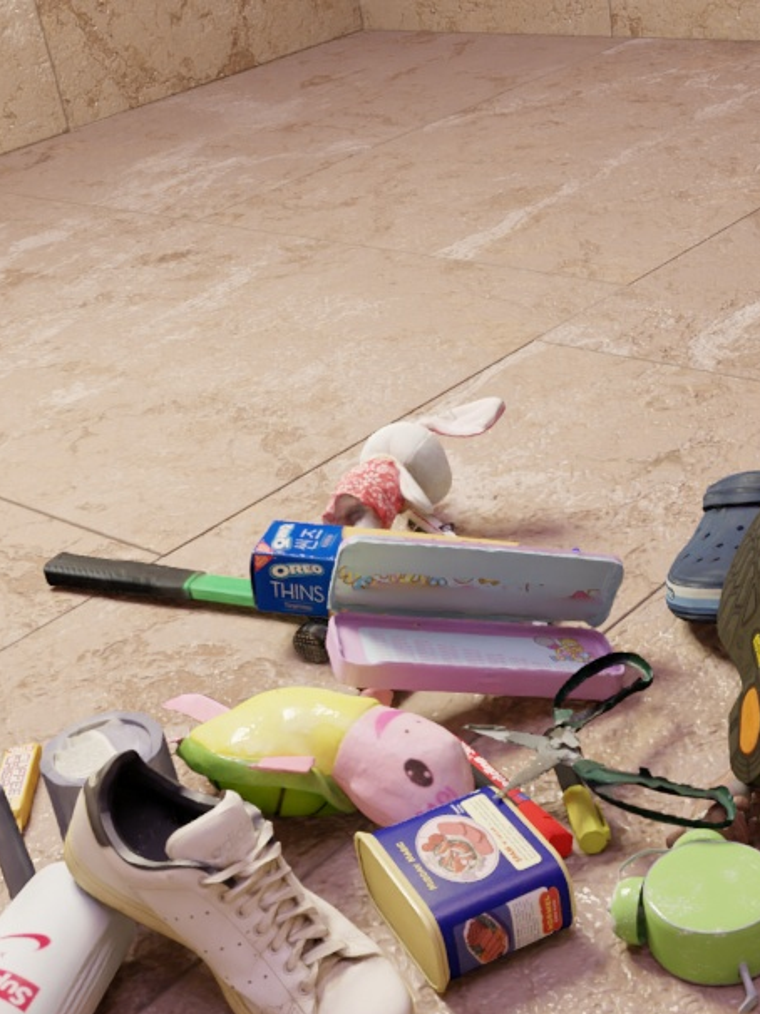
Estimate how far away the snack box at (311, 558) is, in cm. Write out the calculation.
Endpoints: (271, 522), (515, 544)
Real size ≈ 19.1 cm
Size in pixels = √((515 − 271)² + (544 − 522)²) = 245 px
Focal length ≈ 1540 px
Depth = focal length × real size / size in pixels = 1540 × 19.1 / 245 = 120.1 cm
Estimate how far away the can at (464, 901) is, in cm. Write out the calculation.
Endpoints: (384, 919), (544, 836)
Real size ≈ 10.8 cm
Size in pixels = √((544 − 384)² + (919 − 836)²) = 180 px
Depth = focal length × real size / size in pixels = 1540 × 10.8 / 180 = 92.4 cm
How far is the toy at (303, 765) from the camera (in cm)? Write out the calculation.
Endpoints: (176, 751), (477, 779)
Real size ≈ 20.2 cm
Size in pixels = √((477 − 176)² + (779 − 751)²) = 302 px
Depth = focal length × real size / size in pixels = 1540 × 20.2 / 302 = 103.0 cm
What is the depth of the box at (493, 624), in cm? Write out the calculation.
Endpoints: (326, 625), (610, 644)
Real size ≈ 20.2 cm
Size in pixels = √((610 − 326)² + (644 − 625)²) = 285 px
Depth = focal length × real size / size in pixels = 1540 × 20.2 / 285 = 109.2 cm
